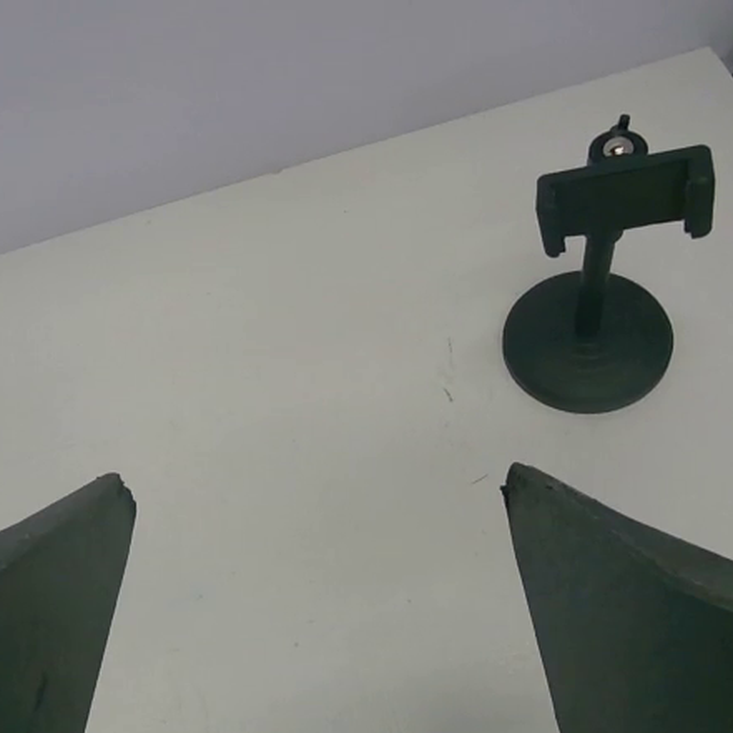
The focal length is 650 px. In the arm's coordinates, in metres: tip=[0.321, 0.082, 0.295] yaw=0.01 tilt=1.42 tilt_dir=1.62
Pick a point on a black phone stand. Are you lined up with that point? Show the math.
Black phone stand: pixel (592, 333)
Going straight down, the gripper lands at: (447, 668)
Offset right in the picture ≈ 0.119 m
Offset up in the picture ≈ 0.205 m
Picture right, in the arm's axes = (cos(yaw), sin(yaw)) = (cos(0.01), sin(0.01)) = (1.000, 0.010)
Picture up, in the arm's axes = (-sin(yaw), cos(yaw)) = (-0.010, 1.000)
Move = offset right · picture right + offset up · picture up = 0.119 · (1.000, 0.010) + 0.205 · (-0.010, 1.000) = (0.117, 0.206) m
Target = tip + move = (0.321, 0.082) + (0.117, 0.206) = (0.438, 0.288) m
Length of the move = √(0.117² + 0.206²) = 0.237 m
Lined up (within 0.02 m)? 0.237 ≥ 0.02, so no
